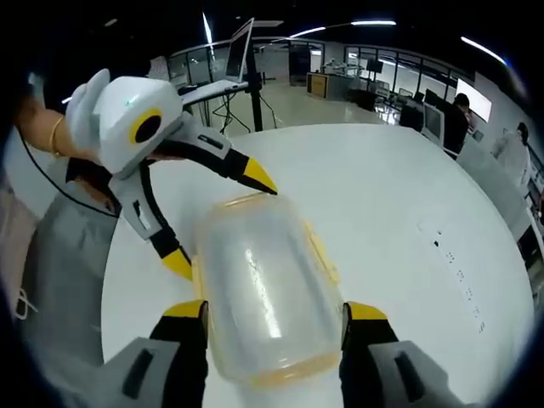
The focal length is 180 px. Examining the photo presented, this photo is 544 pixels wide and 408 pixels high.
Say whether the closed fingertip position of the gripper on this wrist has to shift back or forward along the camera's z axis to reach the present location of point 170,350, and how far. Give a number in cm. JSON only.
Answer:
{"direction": "back", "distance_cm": 8.1}

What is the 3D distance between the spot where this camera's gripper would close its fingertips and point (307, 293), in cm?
7.0

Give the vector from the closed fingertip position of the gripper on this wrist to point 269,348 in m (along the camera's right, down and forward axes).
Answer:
(-0.015, 0.075, 0.016)

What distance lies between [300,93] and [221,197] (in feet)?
15.927

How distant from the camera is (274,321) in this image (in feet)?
0.539

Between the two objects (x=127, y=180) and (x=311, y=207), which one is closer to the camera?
(x=127, y=180)

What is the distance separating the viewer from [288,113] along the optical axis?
269.0 centimetres

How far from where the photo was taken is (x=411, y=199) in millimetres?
294

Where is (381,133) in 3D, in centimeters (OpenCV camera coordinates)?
(40.4, -31.7, 53.2)

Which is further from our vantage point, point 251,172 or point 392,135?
point 392,135

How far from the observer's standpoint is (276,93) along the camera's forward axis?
12.824ft

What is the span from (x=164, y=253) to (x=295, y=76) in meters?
5.695

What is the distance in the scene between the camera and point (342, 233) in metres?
0.250

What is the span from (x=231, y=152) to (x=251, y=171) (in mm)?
28

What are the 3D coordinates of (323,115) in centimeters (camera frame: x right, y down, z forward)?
(85.8, -177.2, 266.1)

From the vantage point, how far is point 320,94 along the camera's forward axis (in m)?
3.495

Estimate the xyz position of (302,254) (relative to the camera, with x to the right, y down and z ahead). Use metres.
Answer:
(0.035, 0.047, 0.218)

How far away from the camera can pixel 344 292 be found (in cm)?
19.2

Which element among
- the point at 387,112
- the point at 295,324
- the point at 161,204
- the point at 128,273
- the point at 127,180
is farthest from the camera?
the point at 387,112

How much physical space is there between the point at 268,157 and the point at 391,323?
39.2cm

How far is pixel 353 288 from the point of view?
194mm

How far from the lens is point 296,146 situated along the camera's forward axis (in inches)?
16.87

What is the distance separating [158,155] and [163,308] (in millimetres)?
188

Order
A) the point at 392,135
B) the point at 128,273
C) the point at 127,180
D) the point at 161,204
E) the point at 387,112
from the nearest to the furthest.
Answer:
the point at 127,180
the point at 128,273
the point at 161,204
the point at 392,135
the point at 387,112

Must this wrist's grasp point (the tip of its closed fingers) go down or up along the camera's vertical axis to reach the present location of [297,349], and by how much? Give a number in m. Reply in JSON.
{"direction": "down", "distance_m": 0.076}

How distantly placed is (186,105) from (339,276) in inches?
22.62

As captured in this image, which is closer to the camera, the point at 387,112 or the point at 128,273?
the point at 128,273
